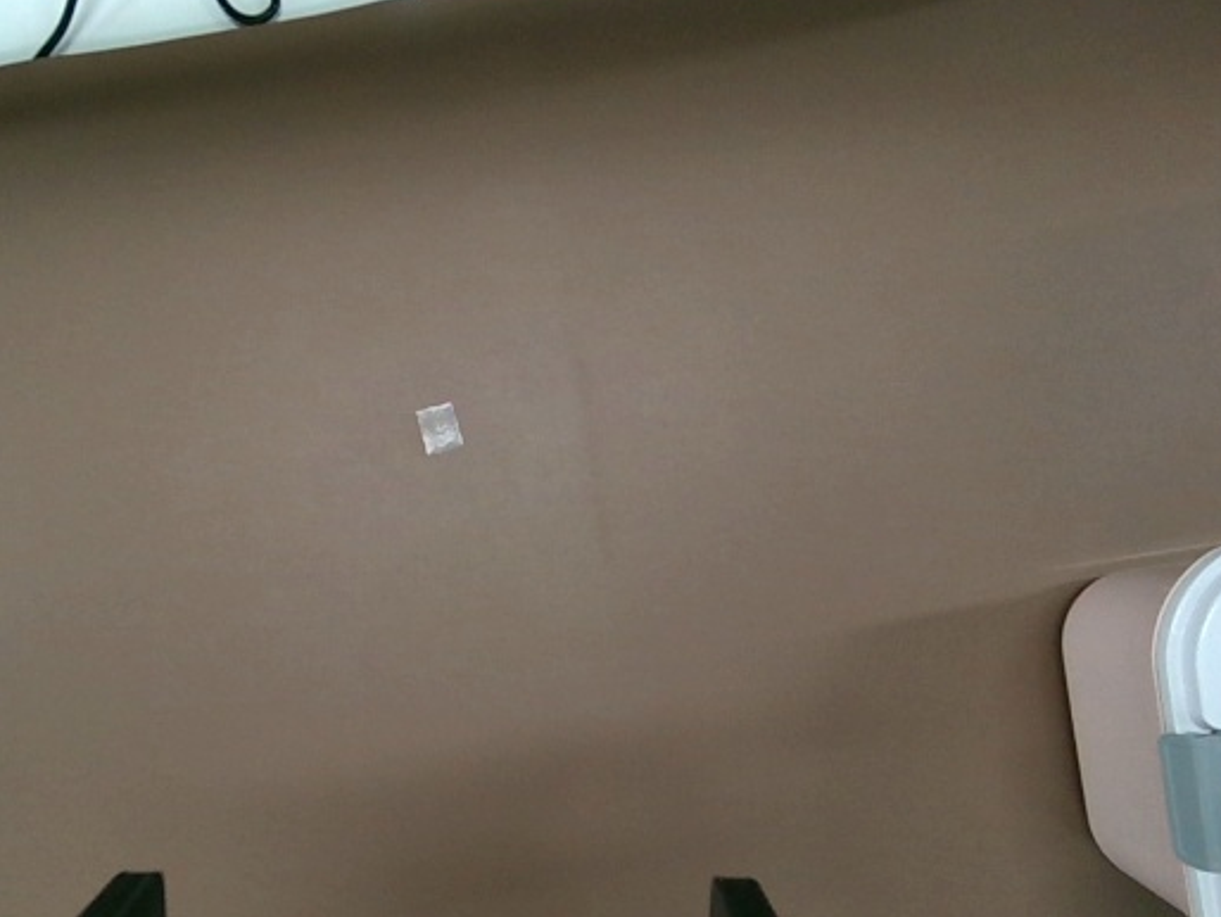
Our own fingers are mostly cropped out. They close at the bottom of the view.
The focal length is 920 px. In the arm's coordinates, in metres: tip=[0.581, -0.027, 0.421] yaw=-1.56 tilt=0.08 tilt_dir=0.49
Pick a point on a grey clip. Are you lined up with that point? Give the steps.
Grey clip: pixel (1207, 766)
Where the gripper would land: (509, 636)
Offset right in the image ≈ 0.332 m
Offset up in the image ≈ -0.050 m
Image right, in the arm's axes = (cos(yaw), sin(yaw)) = (cos(-1.56), sin(-1.56)) = (0.011, -1.000)
Image up, in the arm's axes = (-sin(yaw), cos(yaw)) = (1.000, 0.011)
Move = offset right × image right + offset up × image up = 0.332 × (0.011, -1.000) + (-0.050) × (1.000, 0.011) = (-0.046, -0.333) m
New position = tip + move = (0.581, -0.027) + (-0.046, -0.333) = (0.535, -0.360) m
Length of the move = √((-0.046)² + (-0.333)²) = 0.336 m
Lined up (within 0.02 m)? 0.336 ≥ 0.02, so no
